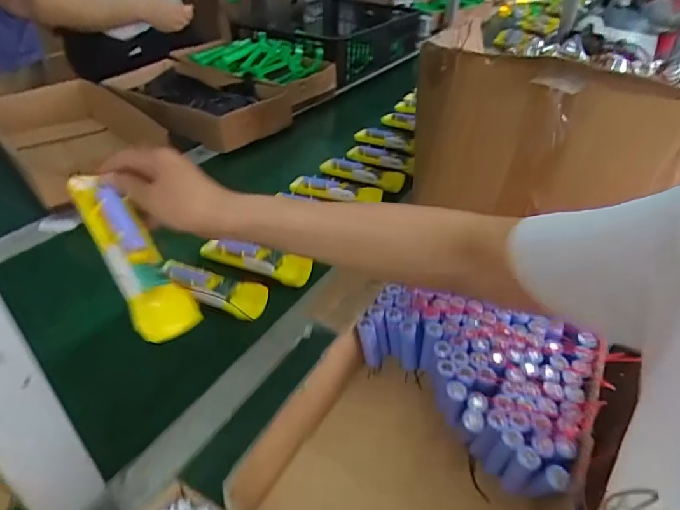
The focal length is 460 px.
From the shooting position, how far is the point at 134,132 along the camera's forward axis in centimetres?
80.2

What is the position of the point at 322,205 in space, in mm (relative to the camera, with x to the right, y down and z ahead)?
(-15, -42, 392)

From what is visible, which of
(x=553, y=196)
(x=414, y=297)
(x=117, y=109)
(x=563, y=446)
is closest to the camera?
(x=563, y=446)

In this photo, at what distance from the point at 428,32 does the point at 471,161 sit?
80.8 centimetres

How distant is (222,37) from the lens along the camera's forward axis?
113.7 centimetres

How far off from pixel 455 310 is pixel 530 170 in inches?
7.91

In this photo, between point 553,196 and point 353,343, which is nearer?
point 353,343

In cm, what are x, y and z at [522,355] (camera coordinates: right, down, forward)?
(18.0, 10.0, 45.1)

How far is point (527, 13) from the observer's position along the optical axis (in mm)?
1569

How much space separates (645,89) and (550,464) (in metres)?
0.373

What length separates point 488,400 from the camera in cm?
40.3

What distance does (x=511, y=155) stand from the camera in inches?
22.58

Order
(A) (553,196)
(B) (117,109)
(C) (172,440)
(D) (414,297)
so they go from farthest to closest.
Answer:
(B) (117,109), (A) (553,196), (D) (414,297), (C) (172,440)

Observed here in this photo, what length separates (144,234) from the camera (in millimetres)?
400

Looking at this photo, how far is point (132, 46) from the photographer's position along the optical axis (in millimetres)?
1038

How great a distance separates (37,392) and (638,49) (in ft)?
5.024

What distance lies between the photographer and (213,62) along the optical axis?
102.7 cm

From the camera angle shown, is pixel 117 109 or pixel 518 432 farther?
pixel 117 109

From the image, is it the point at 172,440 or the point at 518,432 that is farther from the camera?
the point at 172,440

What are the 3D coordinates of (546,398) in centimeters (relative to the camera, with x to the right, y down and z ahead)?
(18.6, 12.9, 41.1)

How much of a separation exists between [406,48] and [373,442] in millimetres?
961

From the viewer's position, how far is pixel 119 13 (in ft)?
3.078
